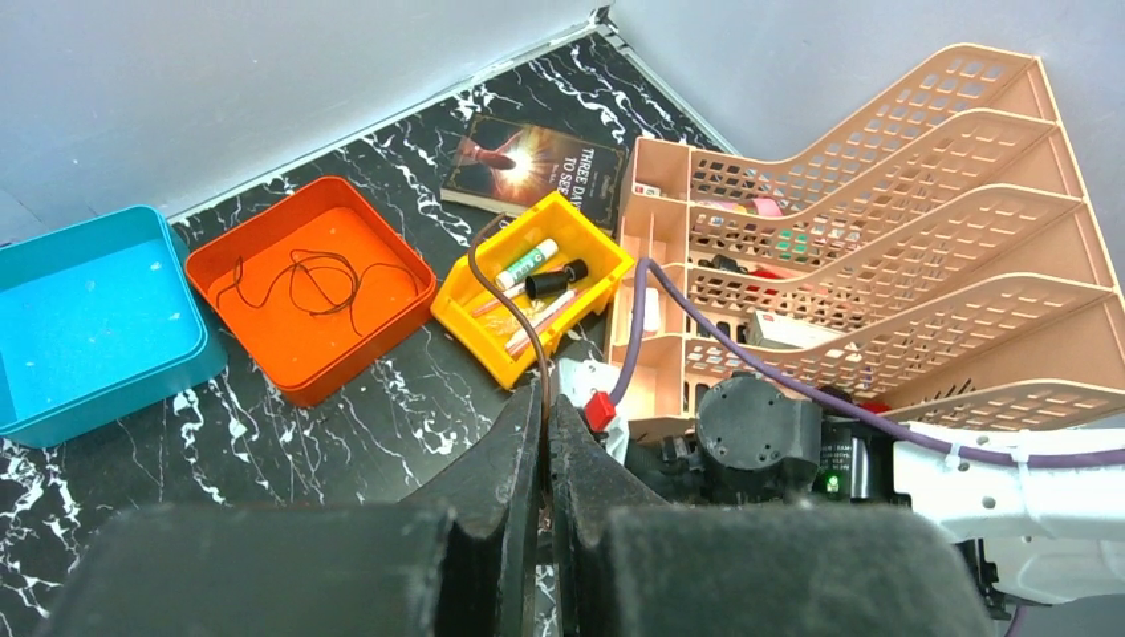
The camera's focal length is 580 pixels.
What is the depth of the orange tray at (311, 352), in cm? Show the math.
Physical span ≈ 19.9 cm
Edge pixels: (262, 214), (375, 360)
Span in pixels = √((375 − 262)² + (360 − 214)²) = 185 px
Distance = focal length × physical span ÷ span in pixels = 580 × 19.9 ÷ 185 = 62.4 cm
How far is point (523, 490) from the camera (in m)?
0.084
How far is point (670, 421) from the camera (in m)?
0.522
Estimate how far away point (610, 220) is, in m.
0.697
